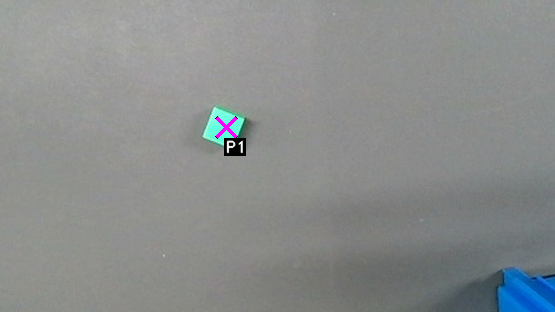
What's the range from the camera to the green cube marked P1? about 0.546 metres
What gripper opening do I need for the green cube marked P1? about 0.038 metres
